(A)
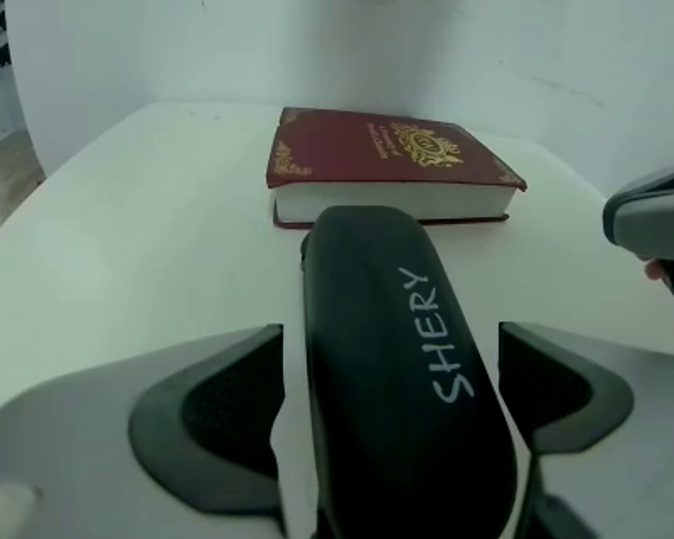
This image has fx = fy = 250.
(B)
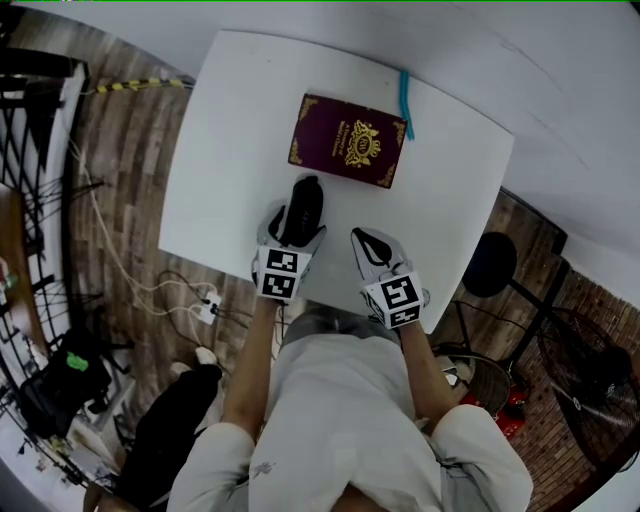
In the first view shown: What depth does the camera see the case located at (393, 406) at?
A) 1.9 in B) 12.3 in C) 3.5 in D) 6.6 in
C) 3.5 in
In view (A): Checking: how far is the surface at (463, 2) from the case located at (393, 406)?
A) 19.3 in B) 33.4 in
A) 19.3 in
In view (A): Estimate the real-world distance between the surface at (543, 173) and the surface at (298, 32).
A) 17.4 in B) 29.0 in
A) 17.4 in
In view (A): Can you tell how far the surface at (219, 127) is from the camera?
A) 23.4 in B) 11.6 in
B) 11.6 in
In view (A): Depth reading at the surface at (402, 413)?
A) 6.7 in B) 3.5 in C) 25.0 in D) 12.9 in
B) 3.5 in
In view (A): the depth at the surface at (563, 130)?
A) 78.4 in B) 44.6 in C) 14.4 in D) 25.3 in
C) 14.4 in
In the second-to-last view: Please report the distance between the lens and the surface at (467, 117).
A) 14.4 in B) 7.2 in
A) 14.4 in
